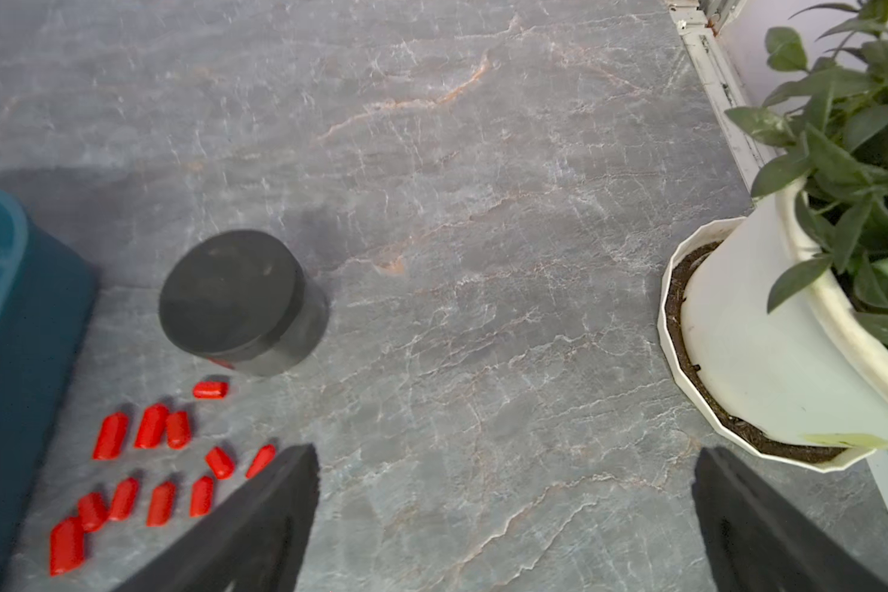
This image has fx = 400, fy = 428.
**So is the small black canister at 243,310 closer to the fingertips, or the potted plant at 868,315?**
The potted plant

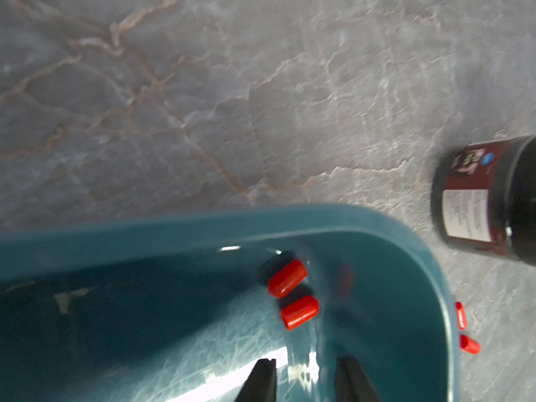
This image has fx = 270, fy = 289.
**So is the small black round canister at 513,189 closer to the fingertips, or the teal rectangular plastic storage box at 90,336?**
The teal rectangular plastic storage box

